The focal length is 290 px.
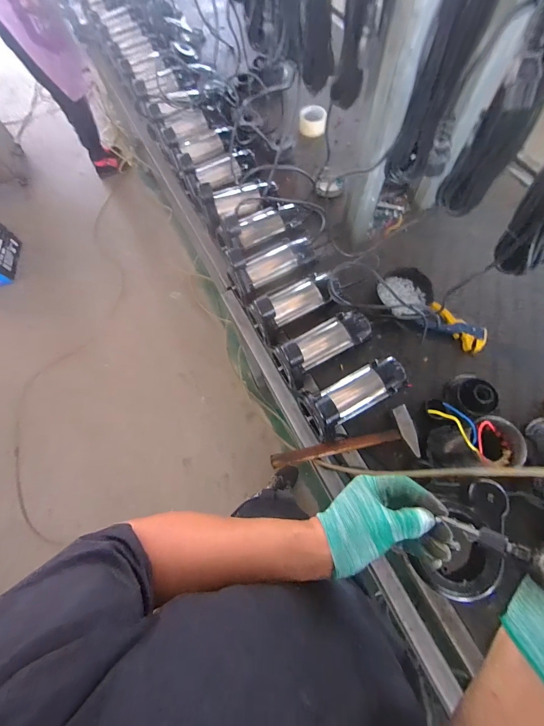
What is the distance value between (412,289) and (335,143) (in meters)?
0.64

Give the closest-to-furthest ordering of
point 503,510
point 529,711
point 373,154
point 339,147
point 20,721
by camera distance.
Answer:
point 20,721 < point 529,711 < point 503,510 < point 373,154 < point 339,147

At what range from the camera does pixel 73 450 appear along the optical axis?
146.9 cm

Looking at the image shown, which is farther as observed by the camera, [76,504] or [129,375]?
[129,375]

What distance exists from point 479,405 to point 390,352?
0.715 feet

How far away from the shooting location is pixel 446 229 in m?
0.79

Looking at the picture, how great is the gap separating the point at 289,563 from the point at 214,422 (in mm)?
1235

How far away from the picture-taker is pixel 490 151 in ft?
1.24

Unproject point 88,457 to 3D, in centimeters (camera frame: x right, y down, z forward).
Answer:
(-91.6, 46.9, 144.9)

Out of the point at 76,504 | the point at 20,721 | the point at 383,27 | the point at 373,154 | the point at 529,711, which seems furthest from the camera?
the point at 76,504

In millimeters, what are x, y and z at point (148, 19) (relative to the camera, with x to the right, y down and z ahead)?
(-501, -1387, 1177)

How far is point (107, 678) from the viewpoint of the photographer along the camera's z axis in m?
0.18

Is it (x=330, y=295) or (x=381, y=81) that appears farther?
(x=330, y=295)

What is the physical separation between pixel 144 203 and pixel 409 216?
5.811 feet

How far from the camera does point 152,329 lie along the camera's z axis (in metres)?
1.71

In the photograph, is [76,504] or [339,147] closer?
[339,147]

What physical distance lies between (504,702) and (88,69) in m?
2.57

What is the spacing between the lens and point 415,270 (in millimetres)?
770

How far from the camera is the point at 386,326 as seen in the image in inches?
30.02

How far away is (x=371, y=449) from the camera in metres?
0.66

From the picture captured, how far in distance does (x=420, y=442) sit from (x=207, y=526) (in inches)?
20.22

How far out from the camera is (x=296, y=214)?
0.82 metres

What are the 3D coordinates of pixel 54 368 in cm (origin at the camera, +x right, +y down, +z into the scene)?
(-124.9, 3.0, 167.6)
